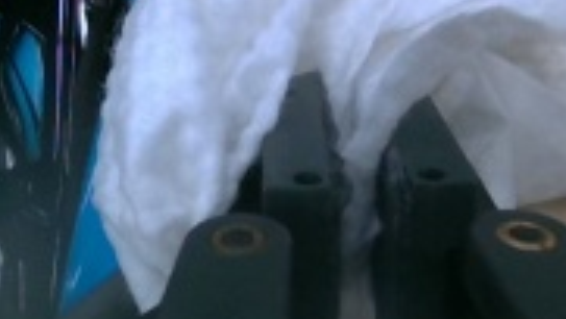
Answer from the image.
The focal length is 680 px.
which one is more distant the spot at pixel <4, 35> or the spot at pixel <264, 64> the spot at pixel <4, 35>
For this image, determine the depth of the spot at pixel <564, 186>. 3.5 inches
Can you tell how far the spot at pixel <304, 73> is from the camera? 3.3 inches
Which is nearest the camera out of the spot at pixel <267, 182> and the spot at pixel <17, 129>? the spot at pixel <267, 182>
Need depth of the spot at pixel <195, 154> from the camera. 2.8 inches
